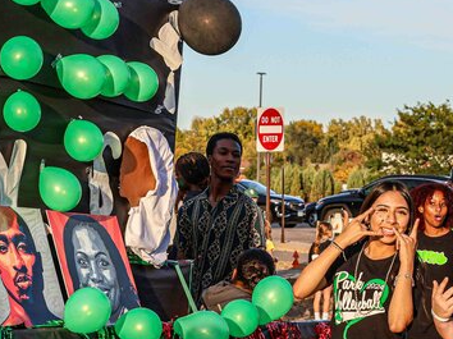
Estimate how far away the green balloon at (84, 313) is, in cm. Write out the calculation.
Endpoints: (63, 310), (111, 310)
Real span ≈ 18.4 cm
Span in pixels = 111 − 63 = 48 px
Focal length ≈ 1370 px
Depth = focal length × real span ÷ span in pixels = 1370 × 18.4 ÷ 48 = 525.2 cm
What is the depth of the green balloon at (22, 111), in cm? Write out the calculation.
Endpoints: (22, 90), (22, 133)
Real span ≈ 20.5 cm
Span in pixels = 133 − 90 = 43 px
Depth = focal length × real span ÷ span in pixels = 1370 × 20.5 ÷ 43 = 653.1 cm
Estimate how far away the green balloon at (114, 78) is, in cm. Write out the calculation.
Endpoints: (113, 55), (113, 97)
Real span ≈ 21.0 cm
Span in pixels = 97 − 55 = 42 px
Depth = focal length × real span ÷ span in pixels = 1370 × 21.0 ÷ 42 = 685.0 cm
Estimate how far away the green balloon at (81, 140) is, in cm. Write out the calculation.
Endpoints: (83, 119), (83, 162)
Real span ≈ 21.0 cm
Span in pixels = 162 − 119 = 43 px
Depth = focal length × real span ÷ span in pixels = 1370 × 21.0 ÷ 43 = 669.1 cm
